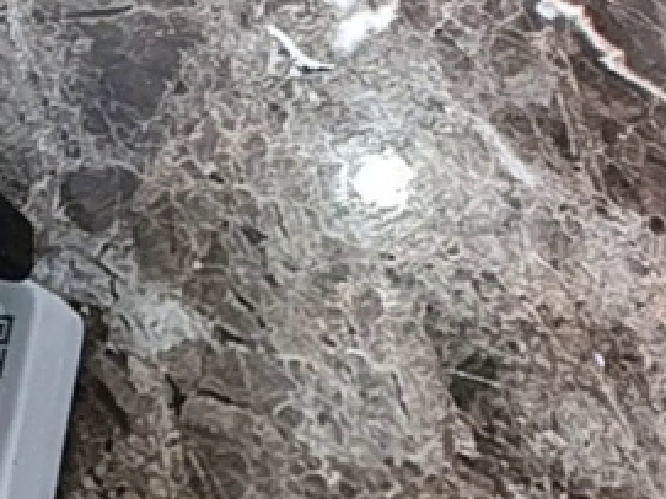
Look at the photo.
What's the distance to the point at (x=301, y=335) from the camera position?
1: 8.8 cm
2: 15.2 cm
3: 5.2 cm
2: 15.2 cm
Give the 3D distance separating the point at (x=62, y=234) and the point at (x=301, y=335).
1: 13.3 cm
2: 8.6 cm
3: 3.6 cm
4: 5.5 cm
4: 5.5 cm
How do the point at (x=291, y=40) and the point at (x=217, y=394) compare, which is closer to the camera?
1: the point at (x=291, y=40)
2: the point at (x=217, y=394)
2: the point at (x=217, y=394)
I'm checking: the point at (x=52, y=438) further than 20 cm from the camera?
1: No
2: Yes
1: No
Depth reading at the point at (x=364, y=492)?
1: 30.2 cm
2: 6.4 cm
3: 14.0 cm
3: 14.0 cm
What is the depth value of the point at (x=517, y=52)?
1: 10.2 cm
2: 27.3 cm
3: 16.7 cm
3: 16.7 cm
